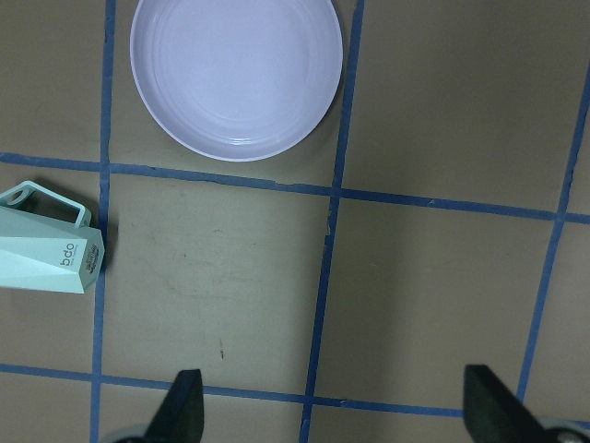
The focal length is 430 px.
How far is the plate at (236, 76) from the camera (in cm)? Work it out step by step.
Physical size ≈ 19.4 cm
Edge pixels: (135, 80), (338, 80)
Apparent size = 338 − 135 = 203 px
Distance from the camera = focal length × physical size ÷ apparent size = 430 × 19.4 ÷ 203 = 41.1 cm
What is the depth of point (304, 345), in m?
0.480
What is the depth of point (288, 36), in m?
0.419
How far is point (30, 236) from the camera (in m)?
0.396
